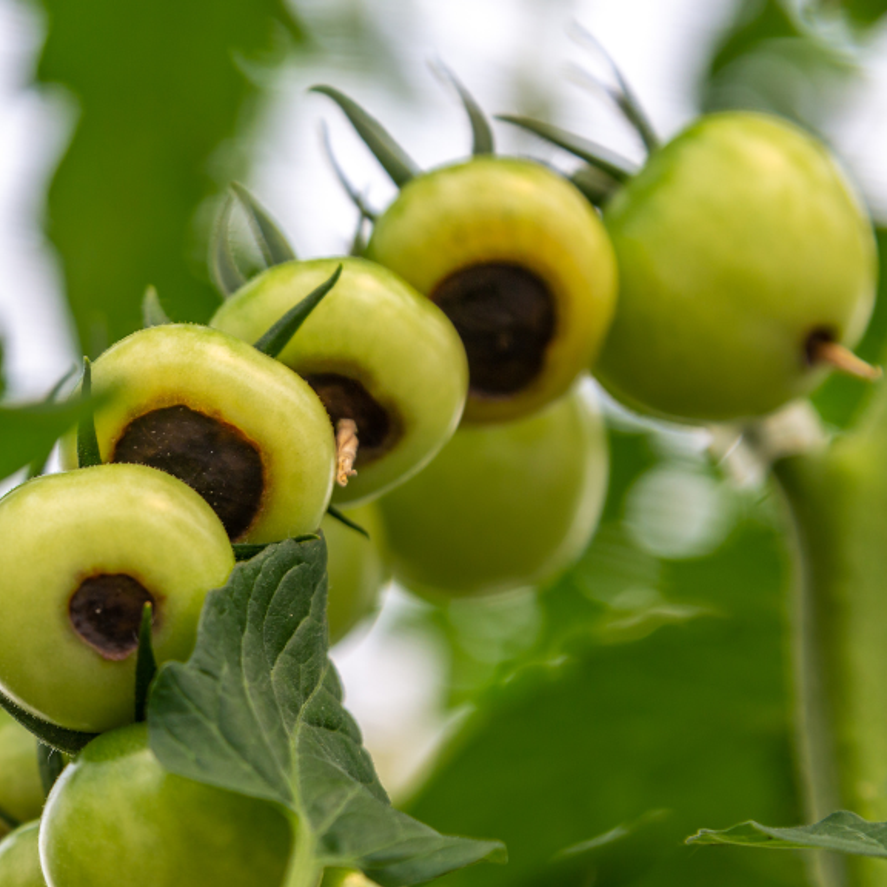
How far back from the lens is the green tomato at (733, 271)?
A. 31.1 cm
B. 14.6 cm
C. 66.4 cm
A
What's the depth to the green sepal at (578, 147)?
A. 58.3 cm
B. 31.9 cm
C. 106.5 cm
B
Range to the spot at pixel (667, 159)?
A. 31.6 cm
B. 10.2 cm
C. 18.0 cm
A
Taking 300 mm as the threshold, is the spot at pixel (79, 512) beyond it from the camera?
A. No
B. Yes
A
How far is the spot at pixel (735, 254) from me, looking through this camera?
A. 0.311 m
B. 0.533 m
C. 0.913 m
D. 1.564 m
A
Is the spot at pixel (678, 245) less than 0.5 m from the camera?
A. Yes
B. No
A
